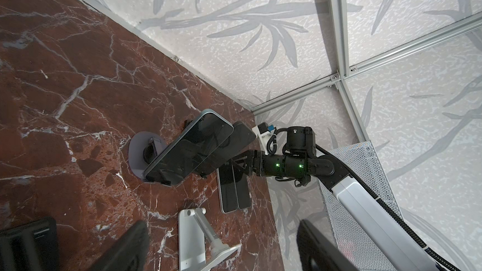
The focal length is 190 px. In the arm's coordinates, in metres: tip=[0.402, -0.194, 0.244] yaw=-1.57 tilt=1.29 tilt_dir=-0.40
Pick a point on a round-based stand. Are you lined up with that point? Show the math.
Round-based stand: pixel (141, 139)
Where the gripper would land if lowered vertically: (52, 252)
Gap right in the picture ≈ 0.066 m
Gap up in the picture ≈ 0.163 m
Picture right, in the arm's axes = (cos(yaw), sin(yaw)) = (cos(-1.57), sin(-1.57)) = (0.001, -1.000)
Picture up, in the arm's axes = (-sin(yaw), cos(yaw)) = (1.000, 0.001)
Move = gap right × picture right + gap up × picture up = 0.066 × (0.001, -1.000) + 0.163 × (1.000, 0.001) = (0.163, -0.066) m
Goal = tip + move = (0.402, -0.194) + (0.163, -0.066) = (0.565, -0.260) m
Distance to move = √(0.163² + (-0.066)²) = 0.176 m
Lined up (within 0.02 m)? 0.176 ≥ 0.02, so no
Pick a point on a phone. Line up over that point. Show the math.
Phone: pixel (208, 131)
Where the gripper would land if lowered vertically: (52, 252)
Gap right in the picture ≈ 0.090 m
Gap up in the picture ≈ 0.140 m
Picture right, in the arm's axes = (cos(yaw), sin(yaw)) = (cos(-1.57), sin(-1.57)) = (0.001, -1.000)
Picture up, in the arm's axes = (-sin(yaw), cos(yaw)) = (1.000, 0.001)
Move = gap right × picture right + gap up × picture up = 0.090 × (0.001, -1.000) + 0.140 × (1.000, 0.001) = (0.140, -0.090) m
Goal = tip + move = (0.402, -0.194) + (0.140, -0.090) = (0.542, -0.284) m
Distance to move = √(0.140² + (-0.090)²) = 0.166 m
Lined up to begin with (within 0.02 m)? 0.166 ≥ 0.02, so no
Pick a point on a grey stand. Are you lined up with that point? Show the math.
Grey stand: pixel (195, 228)
Where the gripper would land if lowered vertically: (52, 252)
Gap right in the picture ≈ 0.217 m
Gap up in the picture ≈ 0.045 m
Picture right, in the arm's axes = (cos(yaw), sin(yaw)) = (cos(-1.57), sin(-1.57)) = (0.001, -1.000)
Picture up, in the arm's axes = (-sin(yaw), cos(yaw)) = (1.000, 0.001)
Move = gap right × picture right + gap up × picture up = 0.217 × (0.001, -1.000) + 0.045 × (1.000, 0.001) = (0.045, -0.217) m
Goal = tip + move = (0.402, -0.194) + (0.045, -0.217) = (0.447, -0.411) m
Distance to move = √(0.045² + (-0.217)²) = 0.222 m
Lined up (within 0.02 m)? 0.222 ≥ 0.02, so no
